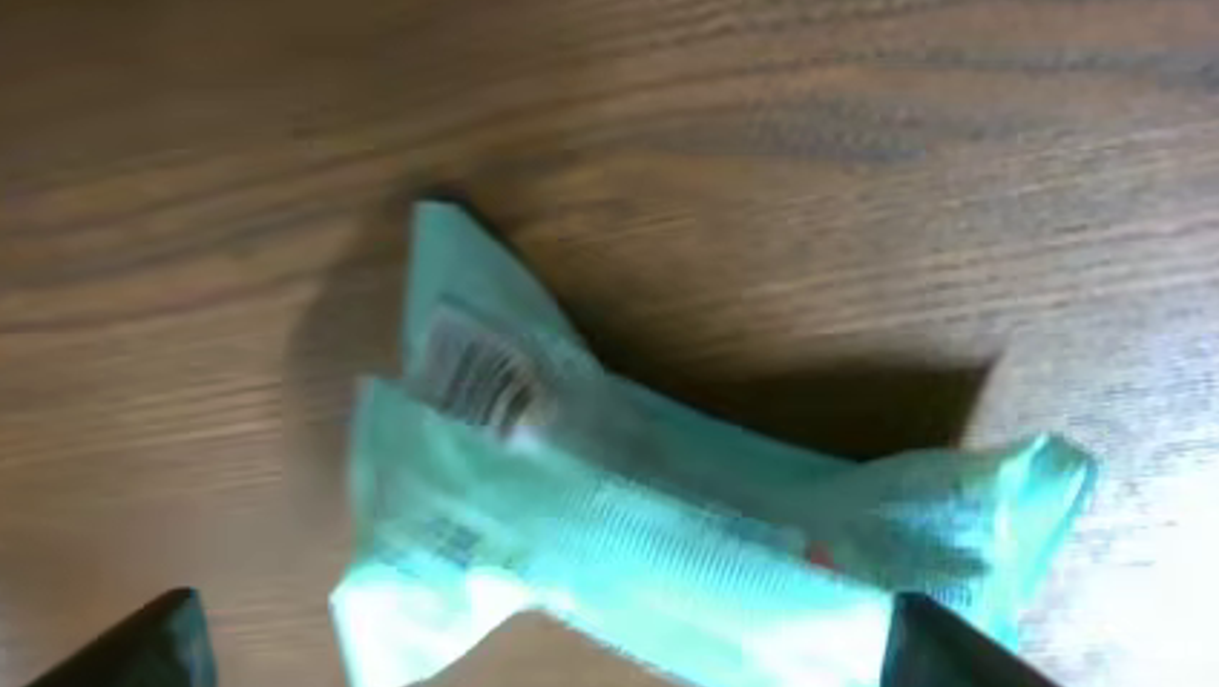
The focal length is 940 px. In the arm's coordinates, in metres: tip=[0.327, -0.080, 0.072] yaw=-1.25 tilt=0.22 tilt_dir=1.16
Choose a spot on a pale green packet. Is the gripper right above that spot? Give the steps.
Pale green packet: at (648, 533)
Where the gripper would land: (616, 388)
Gap right in the picture ~ 0.008 m
Gap up in the picture ~ -0.012 m
Picture right, in the arm's axes = (cos(yaw), sin(yaw)) = (cos(-1.25), sin(-1.25)) = (0.315, -0.949)
Picture up, in the arm's axes = (-sin(yaw), cos(yaw)) = (0.949, 0.315)
Move = gap right * picture right + gap up * picture up = 0.008 * (0.315, -0.949) + (-0.012) * (0.949, 0.315) = (-0.009, -0.011) m
New position = tip + move = (0.327, -0.080) + (-0.009, -0.011) = (0.318, -0.091) m
Length of the move = sqrt((-0.009)**2 + (-0.011)**2) = 0.014 m
Lined up (within 0.02 m)? 0.014 < 0.02, so yes
